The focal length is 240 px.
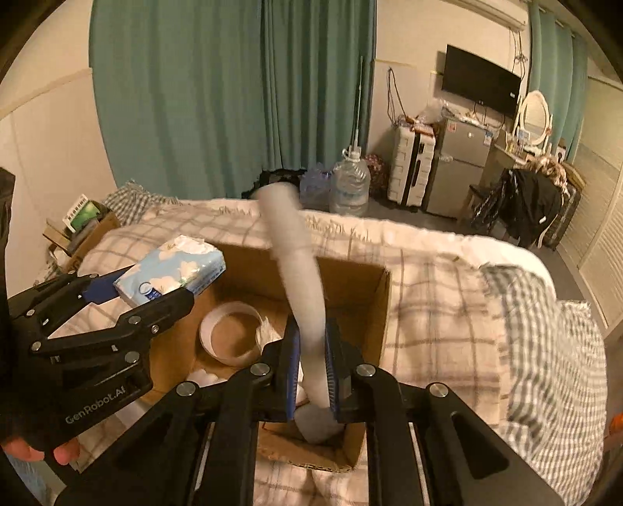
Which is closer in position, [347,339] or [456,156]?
[347,339]

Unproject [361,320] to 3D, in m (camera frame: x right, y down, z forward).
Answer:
(0.063, 0.075, 0.294)

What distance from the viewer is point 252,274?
280 millimetres

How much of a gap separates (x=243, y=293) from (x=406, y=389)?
28.2 cm

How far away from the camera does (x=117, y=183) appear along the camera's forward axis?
0.686 m

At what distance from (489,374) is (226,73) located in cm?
180.9

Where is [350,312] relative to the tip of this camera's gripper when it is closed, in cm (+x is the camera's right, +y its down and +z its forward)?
(4.9, 2.9, 16.9)

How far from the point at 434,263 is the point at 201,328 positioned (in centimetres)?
35.5

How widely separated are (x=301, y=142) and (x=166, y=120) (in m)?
1.413

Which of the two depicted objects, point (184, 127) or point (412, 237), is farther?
point (184, 127)

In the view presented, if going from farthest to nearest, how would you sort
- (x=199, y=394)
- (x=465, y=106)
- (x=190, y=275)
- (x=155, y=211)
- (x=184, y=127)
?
(x=465, y=106) → (x=184, y=127) → (x=155, y=211) → (x=190, y=275) → (x=199, y=394)

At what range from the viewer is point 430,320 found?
10.34 inches

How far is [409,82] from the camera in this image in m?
1.417

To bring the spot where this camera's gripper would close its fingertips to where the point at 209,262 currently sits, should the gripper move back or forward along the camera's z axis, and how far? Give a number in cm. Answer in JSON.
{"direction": "forward", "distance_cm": 2.5}

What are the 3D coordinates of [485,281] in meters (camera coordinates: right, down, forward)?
(0.258, 0.031, 0.286)

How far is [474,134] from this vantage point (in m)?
1.252

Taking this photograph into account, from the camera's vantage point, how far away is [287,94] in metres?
1.736

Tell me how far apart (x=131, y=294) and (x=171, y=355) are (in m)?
0.144

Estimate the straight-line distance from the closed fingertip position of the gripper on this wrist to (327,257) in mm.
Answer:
109

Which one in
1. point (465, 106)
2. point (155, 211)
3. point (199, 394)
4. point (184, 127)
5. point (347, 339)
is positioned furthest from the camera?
point (465, 106)

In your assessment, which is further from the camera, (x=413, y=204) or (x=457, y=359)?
(x=413, y=204)

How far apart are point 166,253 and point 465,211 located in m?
1.666

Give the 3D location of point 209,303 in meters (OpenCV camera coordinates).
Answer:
(-0.138, 0.057, 0.300)

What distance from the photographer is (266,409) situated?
0.064 metres

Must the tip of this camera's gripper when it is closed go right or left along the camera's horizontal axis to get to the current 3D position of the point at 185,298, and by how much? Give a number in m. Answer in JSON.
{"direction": "left", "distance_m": 0.076}

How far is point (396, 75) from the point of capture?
55.54 inches

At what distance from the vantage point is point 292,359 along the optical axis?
86 millimetres
